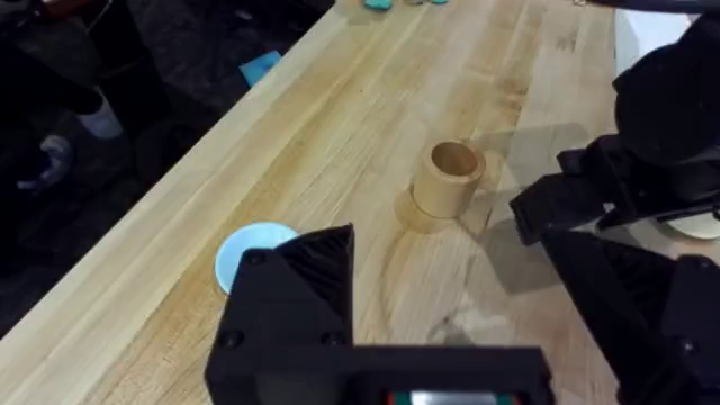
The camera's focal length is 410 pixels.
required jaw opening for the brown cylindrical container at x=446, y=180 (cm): 5.5
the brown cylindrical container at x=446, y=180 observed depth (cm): 36.7
